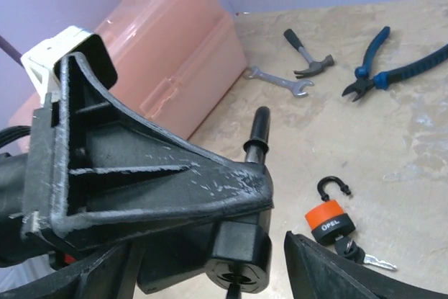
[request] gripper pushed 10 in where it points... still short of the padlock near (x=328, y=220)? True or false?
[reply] false
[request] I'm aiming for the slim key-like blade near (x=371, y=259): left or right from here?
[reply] right
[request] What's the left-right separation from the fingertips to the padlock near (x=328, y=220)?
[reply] 0.130 m right
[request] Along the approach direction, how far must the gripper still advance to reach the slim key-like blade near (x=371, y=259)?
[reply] 0.081 m
